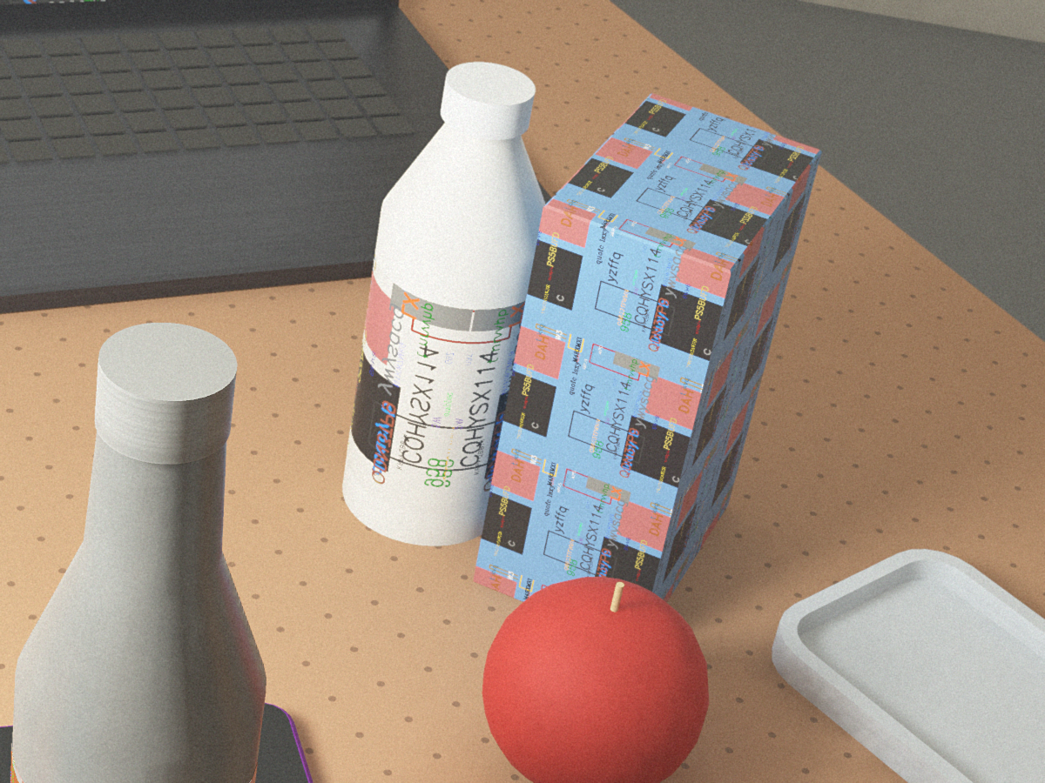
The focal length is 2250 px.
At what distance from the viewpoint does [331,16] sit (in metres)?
1.14

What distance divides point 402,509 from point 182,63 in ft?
1.14

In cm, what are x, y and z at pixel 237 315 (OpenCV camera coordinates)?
(-11.7, -3.1, 92.7)

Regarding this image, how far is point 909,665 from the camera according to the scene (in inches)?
31.73

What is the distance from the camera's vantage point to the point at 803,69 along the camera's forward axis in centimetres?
300.9

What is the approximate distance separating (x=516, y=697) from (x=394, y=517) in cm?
13.7

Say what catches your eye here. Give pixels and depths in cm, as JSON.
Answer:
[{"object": "box", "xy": [643, 351], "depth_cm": 73.3}]

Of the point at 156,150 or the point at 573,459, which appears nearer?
the point at 573,459

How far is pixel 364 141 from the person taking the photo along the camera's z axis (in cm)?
104.0

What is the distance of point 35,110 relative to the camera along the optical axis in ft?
3.33

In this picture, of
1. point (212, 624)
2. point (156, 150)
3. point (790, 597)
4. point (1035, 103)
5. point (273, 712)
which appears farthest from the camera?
point (1035, 103)

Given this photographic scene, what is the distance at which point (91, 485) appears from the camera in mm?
506

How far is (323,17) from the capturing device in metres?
1.14

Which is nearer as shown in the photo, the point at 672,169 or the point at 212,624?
the point at 212,624

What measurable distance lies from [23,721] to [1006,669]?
40.6cm

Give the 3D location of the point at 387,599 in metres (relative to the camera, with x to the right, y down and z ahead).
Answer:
(-0.048, 0.074, 0.795)

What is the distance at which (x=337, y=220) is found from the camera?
3.210ft

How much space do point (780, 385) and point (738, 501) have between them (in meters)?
0.09
